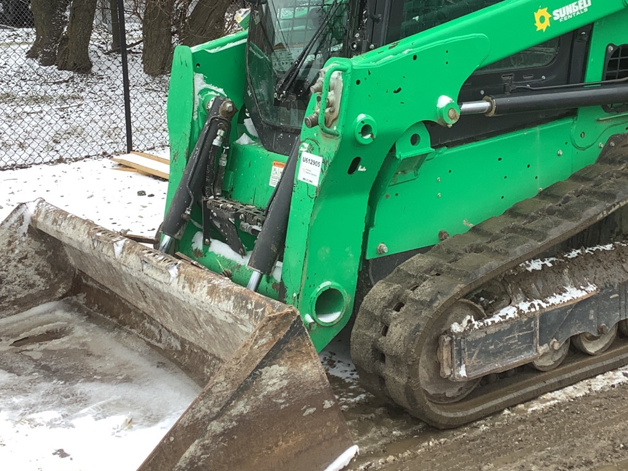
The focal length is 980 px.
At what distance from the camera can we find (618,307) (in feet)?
14.0

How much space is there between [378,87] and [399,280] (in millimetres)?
767

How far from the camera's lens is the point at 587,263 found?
4.21m

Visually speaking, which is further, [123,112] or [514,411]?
[123,112]

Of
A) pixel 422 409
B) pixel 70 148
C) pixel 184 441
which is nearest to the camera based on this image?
pixel 184 441

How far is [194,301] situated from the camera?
3797 millimetres

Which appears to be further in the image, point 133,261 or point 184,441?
point 133,261

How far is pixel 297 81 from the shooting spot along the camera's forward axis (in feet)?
14.3

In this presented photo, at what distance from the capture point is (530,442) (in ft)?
12.5

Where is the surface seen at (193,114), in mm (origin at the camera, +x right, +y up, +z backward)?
(-578, 581, -4716)

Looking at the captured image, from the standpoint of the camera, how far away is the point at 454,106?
12.2 feet

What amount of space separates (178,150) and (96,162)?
4086mm

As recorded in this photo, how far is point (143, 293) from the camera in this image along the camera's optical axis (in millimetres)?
4290

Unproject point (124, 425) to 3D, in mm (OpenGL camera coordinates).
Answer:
(-711, -710, -3803)

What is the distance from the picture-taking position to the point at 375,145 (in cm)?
366

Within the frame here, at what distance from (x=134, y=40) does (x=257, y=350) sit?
31.8 ft

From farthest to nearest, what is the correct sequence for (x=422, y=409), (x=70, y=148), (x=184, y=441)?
(x=70, y=148) → (x=422, y=409) → (x=184, y=441)

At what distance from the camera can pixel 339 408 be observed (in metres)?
3.38

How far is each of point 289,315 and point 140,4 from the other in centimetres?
889

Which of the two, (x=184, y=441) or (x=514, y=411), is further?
(x=514, y=411)

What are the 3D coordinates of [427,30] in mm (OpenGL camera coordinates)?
(453, 813, -3833)

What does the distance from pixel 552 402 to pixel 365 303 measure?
0.95 m

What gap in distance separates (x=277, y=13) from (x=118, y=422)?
6.37ft
